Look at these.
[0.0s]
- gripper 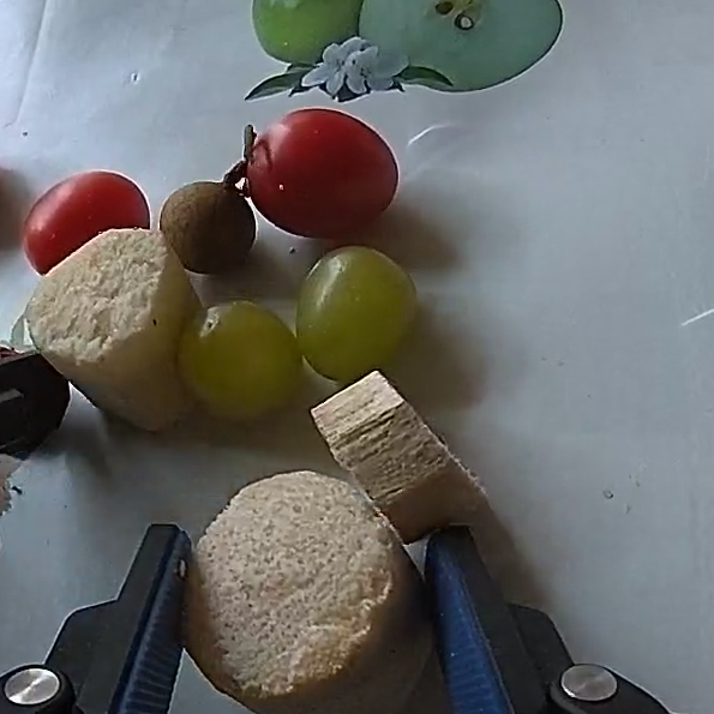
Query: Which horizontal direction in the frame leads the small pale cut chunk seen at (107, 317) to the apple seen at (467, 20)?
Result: right
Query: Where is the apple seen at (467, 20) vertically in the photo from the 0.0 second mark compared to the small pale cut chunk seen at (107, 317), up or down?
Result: up
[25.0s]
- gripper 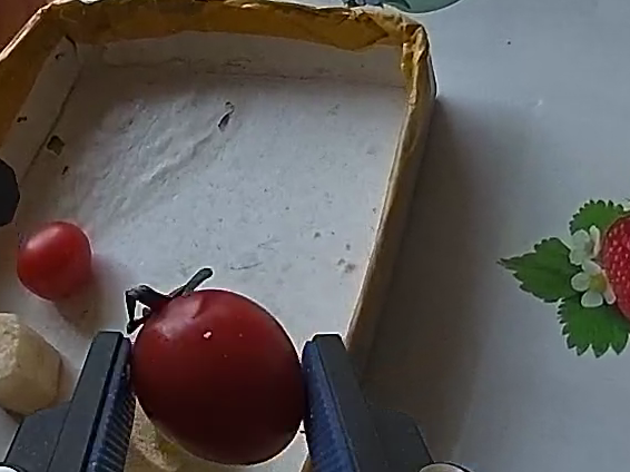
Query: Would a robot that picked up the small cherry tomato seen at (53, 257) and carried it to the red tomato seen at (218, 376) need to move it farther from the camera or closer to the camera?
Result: closer
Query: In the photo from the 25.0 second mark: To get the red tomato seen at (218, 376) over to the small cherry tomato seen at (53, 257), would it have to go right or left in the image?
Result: left
